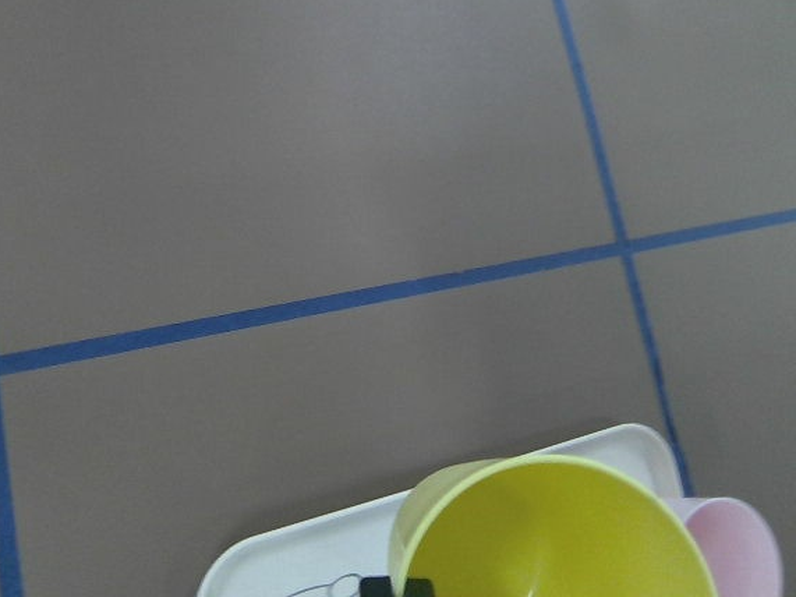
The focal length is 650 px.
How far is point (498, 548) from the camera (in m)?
0.24
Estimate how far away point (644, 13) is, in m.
0.57
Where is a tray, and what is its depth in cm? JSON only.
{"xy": [317, 555], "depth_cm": 37.7}
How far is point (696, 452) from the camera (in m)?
0.51
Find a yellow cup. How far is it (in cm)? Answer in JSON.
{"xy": [527, 526], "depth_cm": 23.2}
